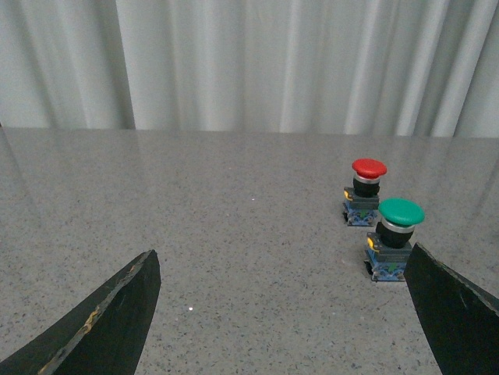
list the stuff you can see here a red-capped button, a green-capped button, a speckled grey surface, a whitish curtain and two black gripper fingers.
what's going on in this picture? two push-button switches, one with a red cap and one with a green cap, are sitting on a speckled grey surface in front of a pale curtain, with dark gripper fingers at the bottom edges.
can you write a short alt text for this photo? a red and a green push button standing on a speckled grey tabletop, seen between two black gripper fingers.
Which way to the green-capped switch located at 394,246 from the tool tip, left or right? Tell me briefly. It's right for the green-capped switch located at 394,246.
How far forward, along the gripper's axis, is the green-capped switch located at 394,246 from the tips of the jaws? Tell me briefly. 13.8 cm forward.
